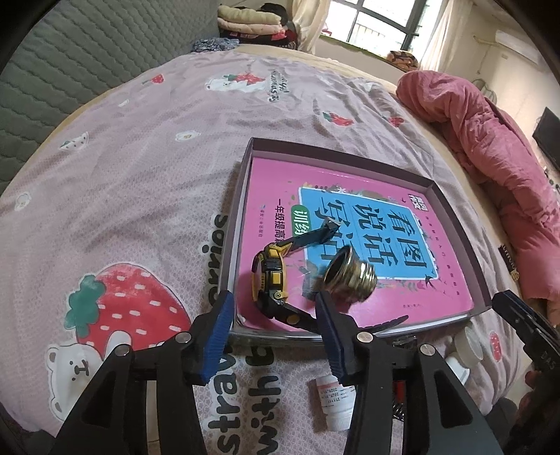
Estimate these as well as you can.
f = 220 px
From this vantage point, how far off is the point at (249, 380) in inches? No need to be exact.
About 5 in.
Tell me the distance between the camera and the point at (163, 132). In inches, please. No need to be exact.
About 10 in.
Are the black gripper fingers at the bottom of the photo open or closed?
The gripper is open, with its fingers spread apart.
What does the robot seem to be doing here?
It seems to be moving small objects into or out of a shallow box on a bed.
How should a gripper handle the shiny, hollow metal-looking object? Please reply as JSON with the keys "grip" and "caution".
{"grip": "close gently around its outer sides", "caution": "its curved surface may slip or roll, so lift slowly"}
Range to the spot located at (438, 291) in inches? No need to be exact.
Its depth is about 7 in.
